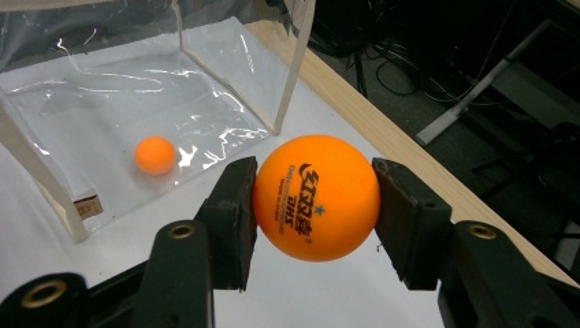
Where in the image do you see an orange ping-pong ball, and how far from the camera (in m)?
(315,198), 0.068 m

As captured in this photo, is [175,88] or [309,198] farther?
[175,88]

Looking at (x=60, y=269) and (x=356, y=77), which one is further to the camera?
(x=356, y=77)

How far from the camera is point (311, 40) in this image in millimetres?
1657

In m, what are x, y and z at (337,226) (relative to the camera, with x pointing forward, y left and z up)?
(0.069, -0.011, -0.015)

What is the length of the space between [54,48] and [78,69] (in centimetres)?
3.1

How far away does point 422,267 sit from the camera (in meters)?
0.07

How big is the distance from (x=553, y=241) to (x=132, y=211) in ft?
5.56

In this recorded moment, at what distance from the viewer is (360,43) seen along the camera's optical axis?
66.09 inches

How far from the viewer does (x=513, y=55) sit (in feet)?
4.19

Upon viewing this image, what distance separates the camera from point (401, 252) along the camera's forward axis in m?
0.07

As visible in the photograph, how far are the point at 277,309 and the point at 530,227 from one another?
151.3 cm

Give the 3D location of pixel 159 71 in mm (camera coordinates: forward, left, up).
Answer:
(404, 178, 125)

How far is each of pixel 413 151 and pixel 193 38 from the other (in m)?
0.39

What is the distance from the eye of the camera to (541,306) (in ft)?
0.15

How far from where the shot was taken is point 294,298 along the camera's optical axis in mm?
289

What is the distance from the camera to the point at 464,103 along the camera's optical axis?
59.82 inches

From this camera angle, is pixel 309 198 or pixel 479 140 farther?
pixel 479 140
